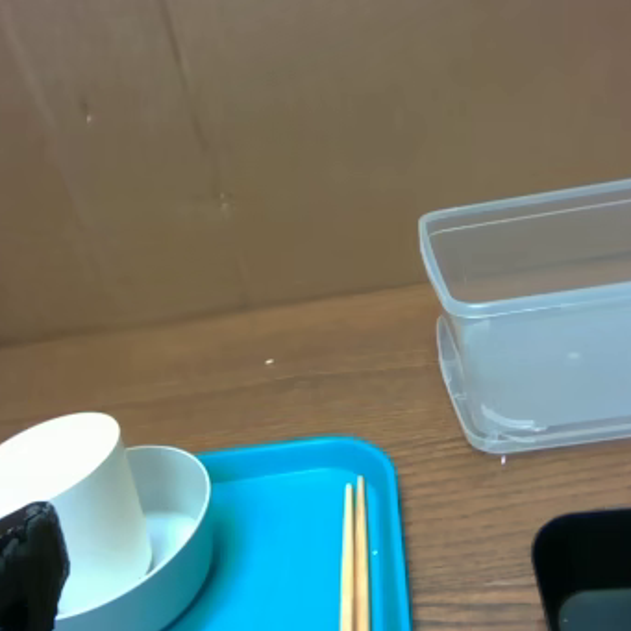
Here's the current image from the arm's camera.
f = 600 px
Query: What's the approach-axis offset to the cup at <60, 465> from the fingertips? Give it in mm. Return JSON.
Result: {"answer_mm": 162}
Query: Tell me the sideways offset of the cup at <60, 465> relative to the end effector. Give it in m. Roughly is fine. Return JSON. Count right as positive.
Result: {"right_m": -0.14}
